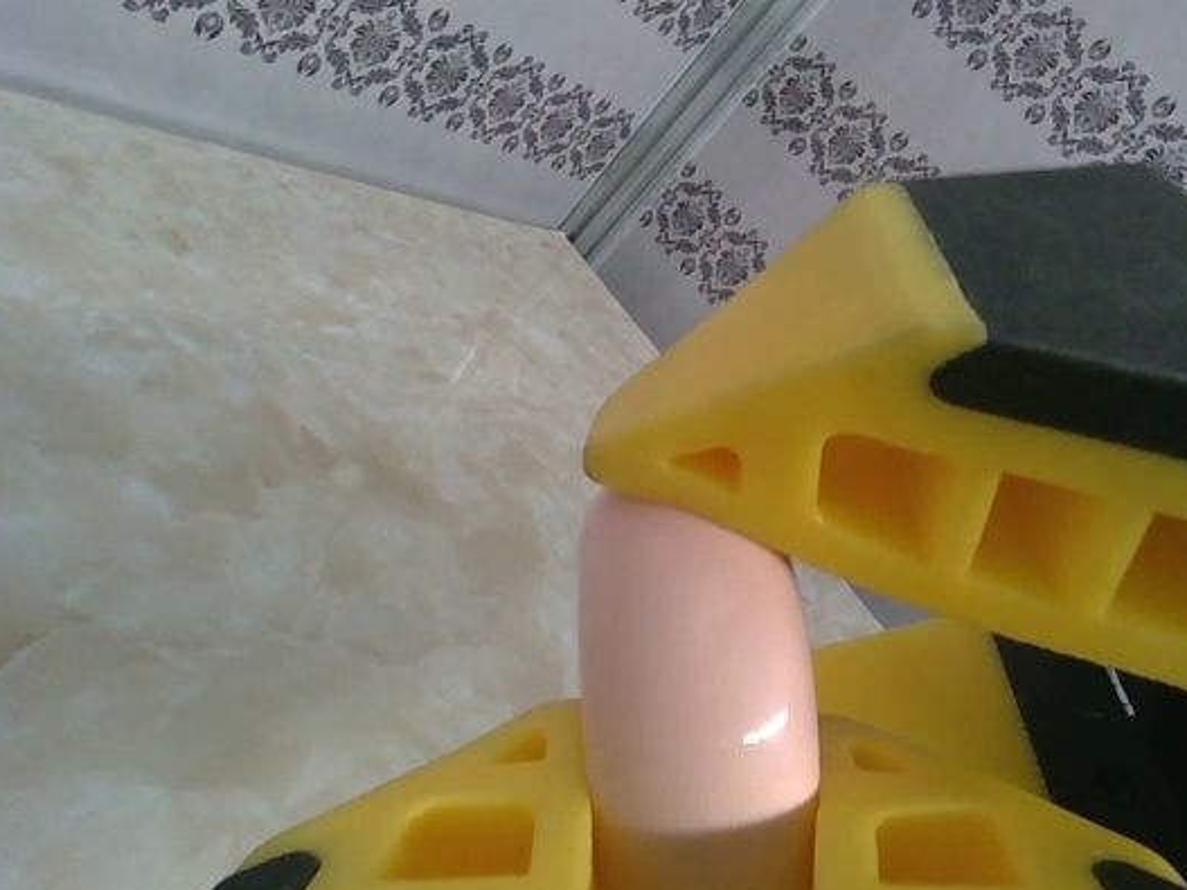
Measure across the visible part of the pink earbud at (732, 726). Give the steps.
True span ≈ 1.9 cm
Edge pixels: (584, 734), (816, 723)
Apparent span = sqrt((816 - 584)^2 + (734 - 723)^2) = 232 px
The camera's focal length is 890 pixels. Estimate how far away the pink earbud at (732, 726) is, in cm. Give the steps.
Distance = focal length * true span / apparent span = 890 * 1.9 / 232 = 7.3 cm
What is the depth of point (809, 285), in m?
0.078
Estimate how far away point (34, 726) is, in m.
0.211
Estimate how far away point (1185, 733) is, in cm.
11.8
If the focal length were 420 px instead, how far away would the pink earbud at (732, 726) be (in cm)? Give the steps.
Distance = focal length * true span / apparent span = 420 * 1.9 / 232 = 3.4 cm
